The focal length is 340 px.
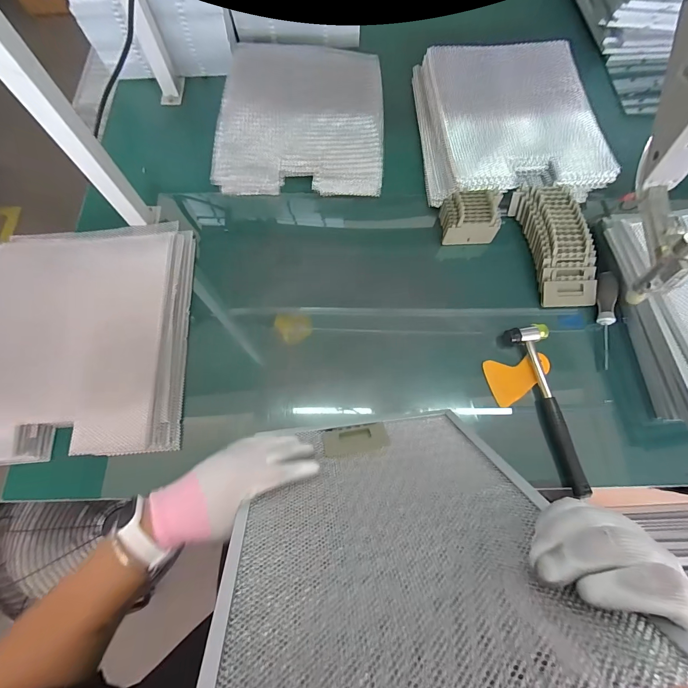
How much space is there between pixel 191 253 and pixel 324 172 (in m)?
0.264

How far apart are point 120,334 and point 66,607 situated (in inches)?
13.03

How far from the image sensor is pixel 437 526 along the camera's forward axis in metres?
0.293

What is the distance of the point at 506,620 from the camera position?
20.4cm

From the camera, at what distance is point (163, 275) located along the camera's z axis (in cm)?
51.4

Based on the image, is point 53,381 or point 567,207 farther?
point 567,207

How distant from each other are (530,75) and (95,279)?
0.852 m

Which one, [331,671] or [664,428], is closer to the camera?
[331,671]

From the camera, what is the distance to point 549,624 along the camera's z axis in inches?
7.70

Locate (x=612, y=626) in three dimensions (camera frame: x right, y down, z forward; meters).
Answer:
(0.150, 0.158, 0.187)

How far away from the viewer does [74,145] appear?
419 millimetres

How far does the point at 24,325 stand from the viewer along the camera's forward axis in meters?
0.475

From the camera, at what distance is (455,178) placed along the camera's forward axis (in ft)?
1.841

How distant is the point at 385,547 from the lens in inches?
11.23

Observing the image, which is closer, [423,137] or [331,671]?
[331,671]

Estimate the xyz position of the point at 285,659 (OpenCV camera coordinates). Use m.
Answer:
(-0.038, 0.207, 0.220)

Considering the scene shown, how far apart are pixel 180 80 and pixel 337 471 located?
2.627 ft

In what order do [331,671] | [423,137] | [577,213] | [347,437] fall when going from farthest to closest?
[423,137]
[577,213]
[347,437]
[331,671]

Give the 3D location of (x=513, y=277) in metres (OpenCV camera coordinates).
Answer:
(0.343, -0.135, 0.679)

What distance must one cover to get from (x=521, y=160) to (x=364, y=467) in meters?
0.569

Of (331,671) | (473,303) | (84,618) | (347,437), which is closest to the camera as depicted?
(331,671)

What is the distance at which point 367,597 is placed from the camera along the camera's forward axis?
246 mm

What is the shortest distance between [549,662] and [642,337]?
1.648 feet
